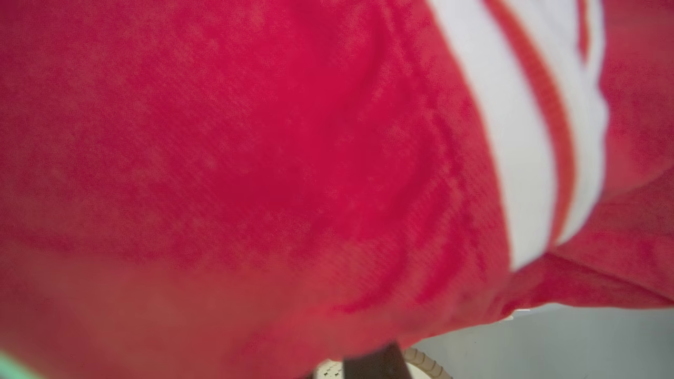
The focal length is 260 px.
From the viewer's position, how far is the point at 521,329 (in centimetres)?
32.9
